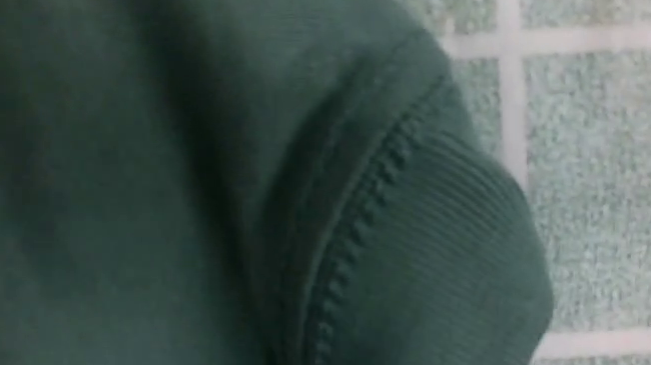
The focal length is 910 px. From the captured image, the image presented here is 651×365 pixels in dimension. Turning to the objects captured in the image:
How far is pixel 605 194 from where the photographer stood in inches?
4.63

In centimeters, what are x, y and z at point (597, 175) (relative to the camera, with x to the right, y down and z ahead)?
(3.5, -0.1, 11.7)

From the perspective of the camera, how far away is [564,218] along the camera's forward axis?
0.118 metres

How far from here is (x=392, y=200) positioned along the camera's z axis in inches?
3.85

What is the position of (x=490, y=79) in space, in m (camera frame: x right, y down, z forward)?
(0.021, -0.013, 0.116)

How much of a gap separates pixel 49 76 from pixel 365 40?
0.125 feet

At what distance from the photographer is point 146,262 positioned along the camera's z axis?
0.365ft

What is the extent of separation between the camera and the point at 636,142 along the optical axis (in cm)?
11.7

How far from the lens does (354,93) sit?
10.6 cm

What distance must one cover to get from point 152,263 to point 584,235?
55 millimetres

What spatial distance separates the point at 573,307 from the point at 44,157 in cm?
7.0

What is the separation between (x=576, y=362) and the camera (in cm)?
12.0

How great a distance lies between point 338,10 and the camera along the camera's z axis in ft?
0.363

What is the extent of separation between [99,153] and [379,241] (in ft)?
0.122

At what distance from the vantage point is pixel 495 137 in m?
0.117

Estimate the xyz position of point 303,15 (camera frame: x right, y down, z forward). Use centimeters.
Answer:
(-0.3, -2.0, 11.0)

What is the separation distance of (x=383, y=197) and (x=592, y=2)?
4.0 centimetres
